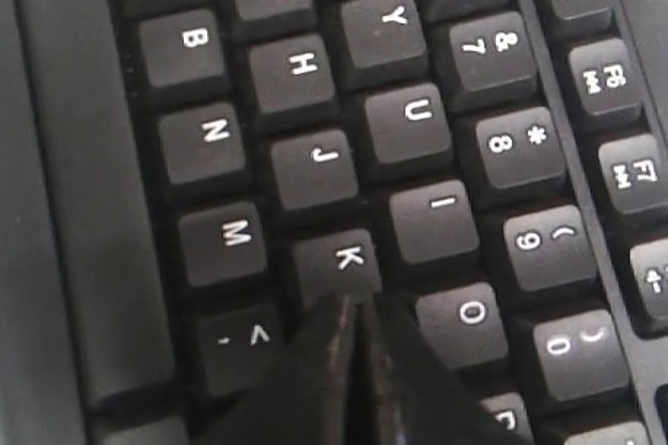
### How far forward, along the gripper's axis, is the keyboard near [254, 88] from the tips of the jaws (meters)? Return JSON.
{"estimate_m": 0.031}

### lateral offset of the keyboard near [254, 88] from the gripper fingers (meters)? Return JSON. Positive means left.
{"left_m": 0.019}

